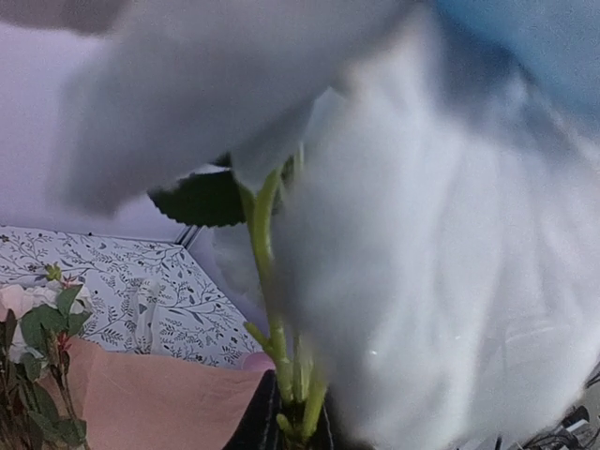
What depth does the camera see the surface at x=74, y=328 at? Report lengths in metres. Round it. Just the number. 0.32
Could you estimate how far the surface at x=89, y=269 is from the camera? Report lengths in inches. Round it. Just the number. 19
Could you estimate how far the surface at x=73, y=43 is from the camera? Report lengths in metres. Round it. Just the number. 0.33
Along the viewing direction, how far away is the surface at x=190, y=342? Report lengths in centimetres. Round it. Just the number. 52
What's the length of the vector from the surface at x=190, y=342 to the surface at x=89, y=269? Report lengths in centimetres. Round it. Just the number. 23
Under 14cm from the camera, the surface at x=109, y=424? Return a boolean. false
